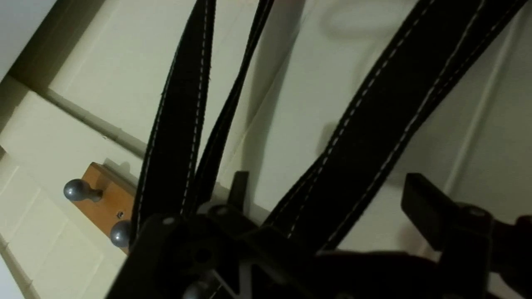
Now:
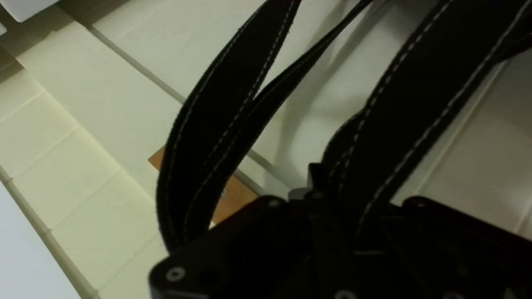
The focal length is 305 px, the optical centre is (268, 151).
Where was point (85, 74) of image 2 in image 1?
[37, 135]
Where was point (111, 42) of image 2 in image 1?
[58, 96]
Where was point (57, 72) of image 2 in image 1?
[20, 141]
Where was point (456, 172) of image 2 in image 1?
hidden
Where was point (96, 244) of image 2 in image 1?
[63, 286]
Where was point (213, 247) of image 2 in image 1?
on the gripper
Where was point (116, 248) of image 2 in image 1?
[76, 285]
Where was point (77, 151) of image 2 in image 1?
[46, 205]
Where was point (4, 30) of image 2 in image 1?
out of view
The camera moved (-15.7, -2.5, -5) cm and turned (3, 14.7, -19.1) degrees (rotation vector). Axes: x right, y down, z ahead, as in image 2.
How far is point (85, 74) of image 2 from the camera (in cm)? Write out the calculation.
Match in image 1: (37, 135)
Lens distortion: small
With the camera's turn undone = (37, 135) rotated by (-3, -14.7, 19.1) degrees = (-92, 39)
Shift in x = -92 − 85 = -177 px
Pixels from centre = -92 − 268 = -360 px
Depth = (focal length × move right − pixels from centre × move ahead) ÷ shift = (305 × (-15.7) − (-360) × (-5)) ÷ (-177) = (-4788.5 − 1800) ÷ (-177) = -6588.5 ÷ (-177) = 37.2 cm
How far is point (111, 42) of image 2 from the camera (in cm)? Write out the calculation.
Match in image 1: (58, 96)
Lens distortion: small
With the camera's turn undone = (58, 96) rotated by (-3, -14.7, 19.1) degrees = (-41, 6)
Shift in x = -41 − 111 = -152 px
Pixels from centre = -41 − 268 = -309 px
Depth = (focal length × move right − pixels from centre × move ahead) ÷ shift = (305 × (-15.7) − (-309) × (-5)) ÷ (-152) = (-4788.5 − 1545) ÷ (-152) = -6333.5 ÷ (-152) = 41.7 cm
